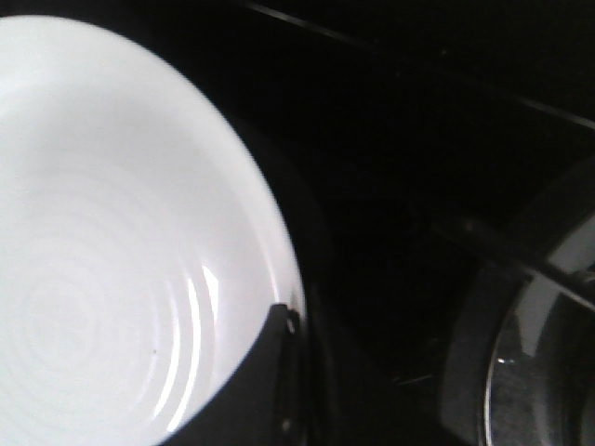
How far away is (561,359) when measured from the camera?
0.434 feet

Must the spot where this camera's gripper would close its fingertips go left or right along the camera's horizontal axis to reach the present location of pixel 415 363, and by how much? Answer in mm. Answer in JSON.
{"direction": "right", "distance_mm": 36}

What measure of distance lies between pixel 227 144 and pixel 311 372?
6.8 cm

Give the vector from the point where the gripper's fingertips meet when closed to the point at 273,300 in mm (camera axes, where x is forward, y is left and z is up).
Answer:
(7, 9, 8)

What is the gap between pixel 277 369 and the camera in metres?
0.082

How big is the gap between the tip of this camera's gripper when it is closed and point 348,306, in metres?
0.041

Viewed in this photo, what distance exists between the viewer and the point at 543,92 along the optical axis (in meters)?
0.146

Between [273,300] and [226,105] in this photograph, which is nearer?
[273,300]

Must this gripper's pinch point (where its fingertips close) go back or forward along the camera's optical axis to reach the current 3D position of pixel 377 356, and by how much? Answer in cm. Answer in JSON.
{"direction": "forward", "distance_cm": 3.5}

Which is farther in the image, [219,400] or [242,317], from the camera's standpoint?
[242,317]

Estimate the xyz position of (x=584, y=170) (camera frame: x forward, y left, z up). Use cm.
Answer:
(13.1, -8.2, 1.2)

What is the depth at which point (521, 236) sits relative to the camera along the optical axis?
13.4 centimetres

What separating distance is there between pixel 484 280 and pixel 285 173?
72 mm

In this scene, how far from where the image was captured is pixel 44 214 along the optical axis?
14.7cm

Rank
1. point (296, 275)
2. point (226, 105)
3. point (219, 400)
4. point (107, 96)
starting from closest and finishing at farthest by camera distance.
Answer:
point (219, 400) → point (296, 275) → point (107, 96) → point (226, 105)

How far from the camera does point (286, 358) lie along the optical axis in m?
0.085

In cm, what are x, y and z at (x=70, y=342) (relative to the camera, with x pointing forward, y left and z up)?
(14.5, 7.0, -4.1)

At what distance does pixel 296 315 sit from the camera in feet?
0.340

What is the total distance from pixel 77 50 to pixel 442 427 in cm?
13.5

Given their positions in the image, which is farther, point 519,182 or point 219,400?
point 519,182

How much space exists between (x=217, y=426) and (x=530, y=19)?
15.0 centimetres

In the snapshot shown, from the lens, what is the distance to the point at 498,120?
0.486ft

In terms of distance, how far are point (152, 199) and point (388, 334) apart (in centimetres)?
8.7

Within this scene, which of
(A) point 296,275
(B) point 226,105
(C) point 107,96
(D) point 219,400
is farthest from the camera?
(B) point 226,105

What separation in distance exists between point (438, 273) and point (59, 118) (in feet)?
0.425

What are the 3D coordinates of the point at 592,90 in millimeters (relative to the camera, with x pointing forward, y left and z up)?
(143, -93, 38)

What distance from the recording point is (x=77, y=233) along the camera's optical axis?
5.70 inches
